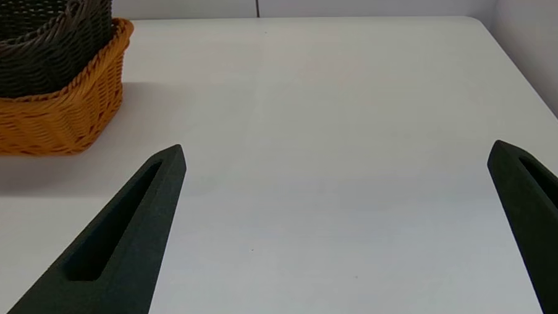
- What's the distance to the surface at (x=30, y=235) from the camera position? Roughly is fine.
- 366 millimetres
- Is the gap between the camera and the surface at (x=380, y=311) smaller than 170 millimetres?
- No
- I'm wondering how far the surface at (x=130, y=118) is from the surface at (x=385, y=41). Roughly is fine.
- 408 millimetres
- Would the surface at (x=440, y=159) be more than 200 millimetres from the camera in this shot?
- Yes
